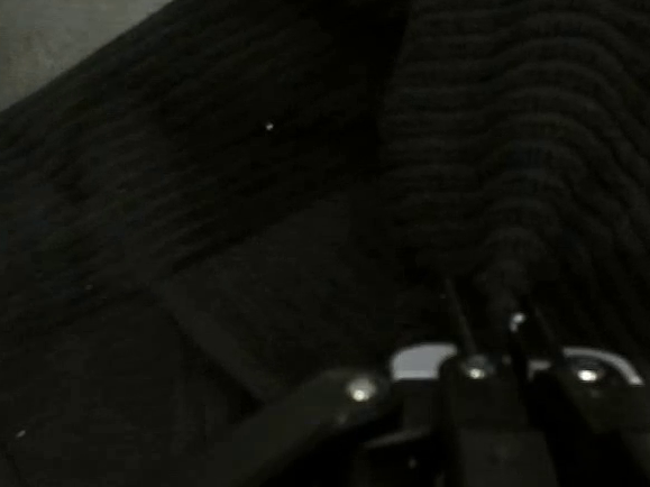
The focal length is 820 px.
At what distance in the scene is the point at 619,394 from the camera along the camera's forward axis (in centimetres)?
12.2

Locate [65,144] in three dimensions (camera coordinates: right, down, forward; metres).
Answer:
(-0.085, -0.033, 0.273)

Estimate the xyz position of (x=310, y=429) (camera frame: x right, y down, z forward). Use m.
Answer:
(-0.002, 0.025, 0.110)

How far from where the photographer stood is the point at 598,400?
0.120 m

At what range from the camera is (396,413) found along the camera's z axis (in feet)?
0.397

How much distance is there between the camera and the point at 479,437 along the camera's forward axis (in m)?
0.102

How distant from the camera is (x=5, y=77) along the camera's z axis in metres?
0.308

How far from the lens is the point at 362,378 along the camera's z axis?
0.121 m

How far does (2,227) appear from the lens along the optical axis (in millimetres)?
281

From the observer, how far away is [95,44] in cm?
29.5

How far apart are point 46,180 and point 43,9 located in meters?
0.068

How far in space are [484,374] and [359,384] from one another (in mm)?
21

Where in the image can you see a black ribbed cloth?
(285, 174)
